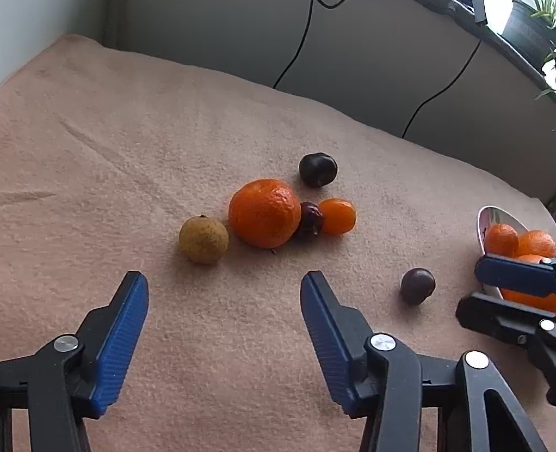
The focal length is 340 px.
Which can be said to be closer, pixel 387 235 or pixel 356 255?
pixel 356 255

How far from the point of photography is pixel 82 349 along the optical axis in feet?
0.23

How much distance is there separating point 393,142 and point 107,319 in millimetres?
356

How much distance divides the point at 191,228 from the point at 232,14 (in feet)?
1.16

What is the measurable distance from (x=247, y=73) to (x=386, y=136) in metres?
0.22

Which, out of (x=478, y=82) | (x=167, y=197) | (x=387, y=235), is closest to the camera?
(x=167, y=197)

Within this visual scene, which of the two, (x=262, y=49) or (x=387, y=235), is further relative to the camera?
(x=262, y=49)

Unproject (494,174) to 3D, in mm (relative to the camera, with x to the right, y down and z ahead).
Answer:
(499, -99, 640)

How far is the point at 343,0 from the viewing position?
34.7 centimetres

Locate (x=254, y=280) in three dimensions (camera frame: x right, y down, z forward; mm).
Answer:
(-12, 30, 183)

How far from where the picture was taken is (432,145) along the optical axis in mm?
561

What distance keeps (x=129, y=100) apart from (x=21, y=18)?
0.12 m

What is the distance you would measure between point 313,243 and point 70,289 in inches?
5.84

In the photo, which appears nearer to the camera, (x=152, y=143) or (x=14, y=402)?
(x=14, y=402)

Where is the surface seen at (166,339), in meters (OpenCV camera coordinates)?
(-0.049, 0.053, 0.141)

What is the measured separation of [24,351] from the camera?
104 millimetres

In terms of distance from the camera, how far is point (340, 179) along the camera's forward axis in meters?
0.27

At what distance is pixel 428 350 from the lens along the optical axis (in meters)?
0.20

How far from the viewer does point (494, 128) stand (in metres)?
0.55

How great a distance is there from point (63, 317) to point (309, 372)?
12.0cm

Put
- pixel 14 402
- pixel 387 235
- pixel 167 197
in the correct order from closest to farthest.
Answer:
pixel 14 402 → pixel 167 197 → pixel 387 235

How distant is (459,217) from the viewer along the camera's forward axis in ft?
1.06

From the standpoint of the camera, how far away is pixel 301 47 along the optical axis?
414mm
